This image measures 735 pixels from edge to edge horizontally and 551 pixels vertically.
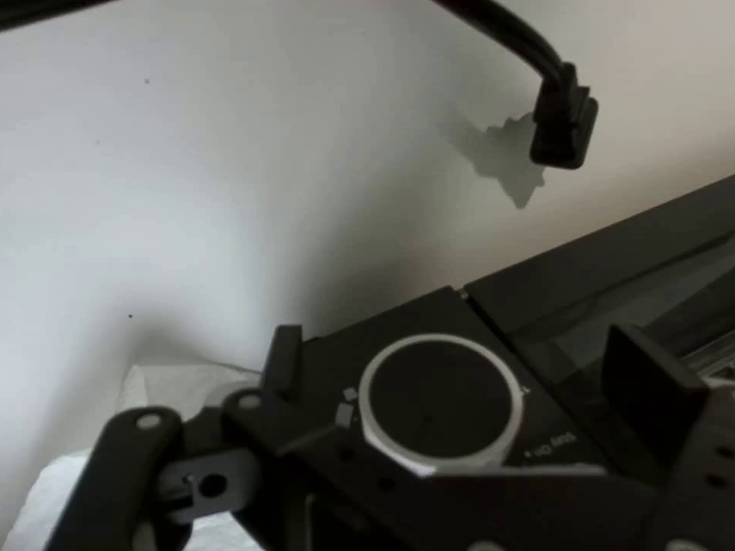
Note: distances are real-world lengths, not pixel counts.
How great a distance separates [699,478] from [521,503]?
2.6 cm

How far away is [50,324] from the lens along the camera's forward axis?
0.542ft

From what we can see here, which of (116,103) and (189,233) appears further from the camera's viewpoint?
(189,233)

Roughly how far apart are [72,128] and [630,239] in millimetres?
193

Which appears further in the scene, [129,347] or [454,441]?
[129,347]

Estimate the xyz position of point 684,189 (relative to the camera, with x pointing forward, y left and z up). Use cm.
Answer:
(27.9, -15.4, 4.2)

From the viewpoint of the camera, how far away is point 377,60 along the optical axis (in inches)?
6.64

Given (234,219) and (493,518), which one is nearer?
(493,518)

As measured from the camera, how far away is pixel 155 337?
0.184 meters

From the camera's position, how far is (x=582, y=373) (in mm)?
180

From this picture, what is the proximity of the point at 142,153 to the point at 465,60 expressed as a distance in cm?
10.4

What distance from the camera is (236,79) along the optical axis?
0.501 feet

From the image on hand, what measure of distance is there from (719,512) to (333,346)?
0.121 metres

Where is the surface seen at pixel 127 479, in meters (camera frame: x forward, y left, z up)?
(0.090, 0.039, -0.033)

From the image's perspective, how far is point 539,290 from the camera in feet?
0.659

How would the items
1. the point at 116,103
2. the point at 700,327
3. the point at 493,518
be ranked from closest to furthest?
the point at 493,518 → the point at 116,103 → the point at 700,327

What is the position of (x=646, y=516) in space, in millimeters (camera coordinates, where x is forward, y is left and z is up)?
(77, -37, -32)

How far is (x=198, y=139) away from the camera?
0.513 ft

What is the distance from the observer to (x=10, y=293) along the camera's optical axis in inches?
6.10

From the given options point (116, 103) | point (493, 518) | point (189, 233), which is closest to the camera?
point (493, 518)

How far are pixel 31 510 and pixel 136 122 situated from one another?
0.146m

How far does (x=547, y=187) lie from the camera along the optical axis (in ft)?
0.763
